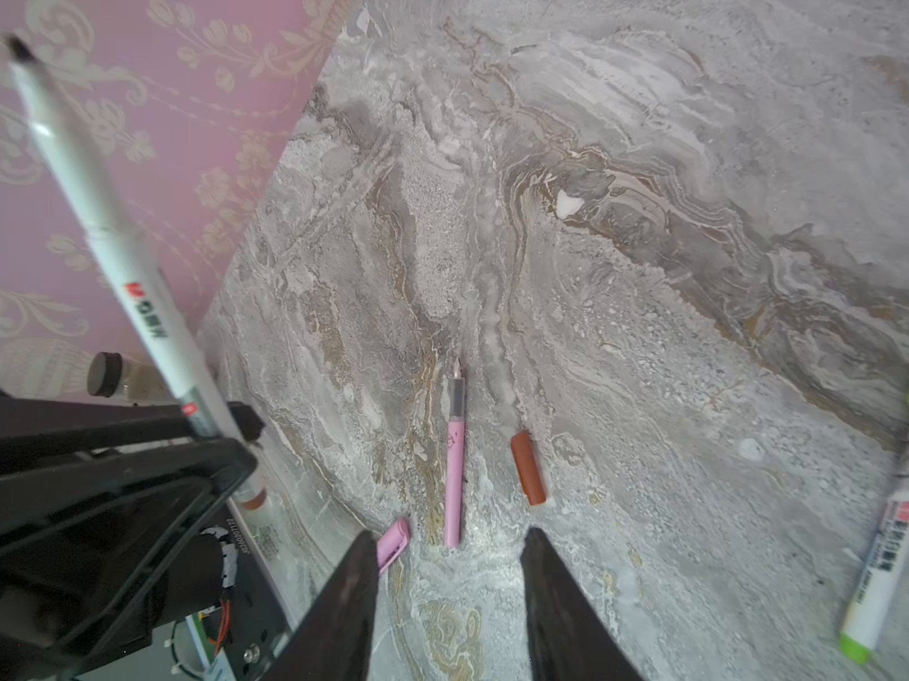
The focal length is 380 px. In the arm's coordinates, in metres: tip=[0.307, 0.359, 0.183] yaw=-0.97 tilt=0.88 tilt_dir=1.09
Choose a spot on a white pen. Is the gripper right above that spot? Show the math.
White pen: pixel (120, 247)
Spot straight below the gripper: (584, 495)
Offset right in the picture ≈ -0.049 m
Offset up in the picture ≈ 0.063 m
Picture right, in the arm's axes = (cos(yaw), sin(yaw)) = (cos(-0.97), sin(-0.97)) = (0.565, -0.825)
Picture up, in the arm's axes = (-sin(yaw), cos(yaw)) = (0.825, 0.565)
Move = offset right · picture right + offset up · picture up = -0.049 · (0.565, -0.825) + 0.063 · (0.825, 0.565) = (0.024, 0.076) m
Target = tip + move = (0.307, 0.359) + (0.024, 0.076) = (0.331, 0.435) m
Length of the move = √(0.024² + 0.076²) = 0.080 m
Lined up (within 0.02 m)? 0.080 ≥ 0.02, so no
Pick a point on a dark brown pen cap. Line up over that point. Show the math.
Dark brown pen cap: pixel (521, 443)
Spot straight below the gripper: (584, 495)
Offset right in the picture ≈ -0.036 m
Offset up in the picture ≈ 0.029 m
Picture right, in the arm's axes = (cos(yaw), sin(yaw)) = (cos(-0.97), sin(-0.97)) = (0.565, -0.825)
Picture up, in the arm's axes = (-sin(yaw), cos(yaw)) = (0.825, 0.565)
Move = offset right · picture right + offset up · picture up = -0.036 · (0.565, -0.825) + 0.029 · (0.825, 0.565) = (0.004, 0.046) m
Target = tip + move = (0.307, 0.359) + (0.004, 0.046) = (0.311, 0.405) m
Length of the move = √(0.004² + 0.046²) = 0.046 m
Already lined up (within 0.02 m)? 0.046 ≥ 0.02, so no
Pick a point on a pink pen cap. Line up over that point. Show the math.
Pink pen cap: pixel (393, 542)
Spot straight below the gripper: (584, 495)
Offset right in the picture ≈ -0.141 m
Offset up in the picture ≈ -0.037 m
Picture right, in the arm's axes = (cos(yaw), sin(yaw)) = (cos(-0.97), sin(-0.97)) = (0.565, -0.825)
Picture up, in the arm's axes = (-sin(yaw), cos(yaw)) = (0.825, 0.565)
Move = offset right · picture right + offset up · picture up = -0.141 · (0.565, -0.825) + (-0.037) · (0.825, 0.565) = (-0.110, 0.095) m
Target = tip + move = (0.307, 0.359) + (-0.110, 0.095) = (0.197, 0.454) m
Length of the move = √((-0.110)² + 0.095²) = 0.145 m
Already lined up (within 0.02 m)? 0.145 ≥ 0.02, so no
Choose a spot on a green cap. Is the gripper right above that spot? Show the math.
Green cap: pixel (855, 651)
Spot straight below the gripper: (584, 495)
Offset right in the picture ≈ 0.107 m
Offset up in the picture ≈ -0.053 m
Picture right, in the arm's axes = (cos(yaw), sin(yaw)) = (cos(-0.97), sin(-0.97)) = (0.565, -0.825)
Picture up, in the arm's axes = (-sin(yaw), cos(yaw)) = (0.825, 0.565)
Move = offset right · picture right + offset up · picture up = 0.107 · (0.565, -0.825) + (-0.053) · (0.825, 0.565) = (0.017, -0.118) m
Target = tip + move = (0.307, 0.359) + (0.017, -0.118) = (0.324, 0.241) m
Length of the move = √(0.017² + (-0.118)²) = 0.119 m
Lined up (within 0.02 m)? 0.119 ≥ 0.02, so no
